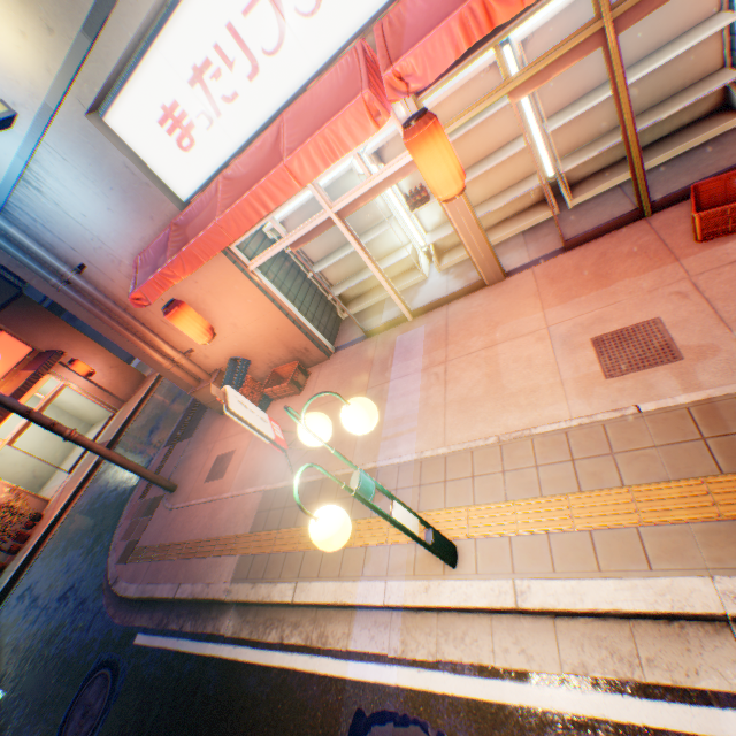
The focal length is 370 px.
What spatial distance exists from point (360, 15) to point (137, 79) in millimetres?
3108

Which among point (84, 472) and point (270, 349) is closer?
point (270, 349)

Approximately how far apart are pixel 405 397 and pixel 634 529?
327 cm

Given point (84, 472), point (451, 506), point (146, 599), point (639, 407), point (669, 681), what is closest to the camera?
point (669, 681)

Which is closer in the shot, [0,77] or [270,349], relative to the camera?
[0,77]

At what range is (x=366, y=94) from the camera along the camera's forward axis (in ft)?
12.0

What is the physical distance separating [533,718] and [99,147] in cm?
833

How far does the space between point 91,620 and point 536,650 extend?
8.69 metres

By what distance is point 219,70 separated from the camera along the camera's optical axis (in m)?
4.71

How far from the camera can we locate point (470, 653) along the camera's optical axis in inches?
129

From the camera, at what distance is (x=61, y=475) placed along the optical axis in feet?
52.0

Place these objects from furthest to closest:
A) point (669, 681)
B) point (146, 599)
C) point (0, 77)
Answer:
point (146, 599)
point (0, 77)
point (669, 681)

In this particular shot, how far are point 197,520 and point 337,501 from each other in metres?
3.56

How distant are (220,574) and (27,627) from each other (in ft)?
24.8

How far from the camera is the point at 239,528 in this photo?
6.10 metres

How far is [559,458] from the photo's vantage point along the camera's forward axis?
12.2 ft

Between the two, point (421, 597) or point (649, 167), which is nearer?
point (421, 597)

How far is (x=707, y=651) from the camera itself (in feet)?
8.20

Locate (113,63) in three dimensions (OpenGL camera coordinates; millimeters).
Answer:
(-3209, 3833, -4637)

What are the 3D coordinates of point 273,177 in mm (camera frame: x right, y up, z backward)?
(-1134, 2275, -4398)

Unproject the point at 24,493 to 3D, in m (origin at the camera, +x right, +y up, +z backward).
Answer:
(-12.68, -4.65, -13.59)

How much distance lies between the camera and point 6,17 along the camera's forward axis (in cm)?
446

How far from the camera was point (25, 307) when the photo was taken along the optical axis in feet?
49.7
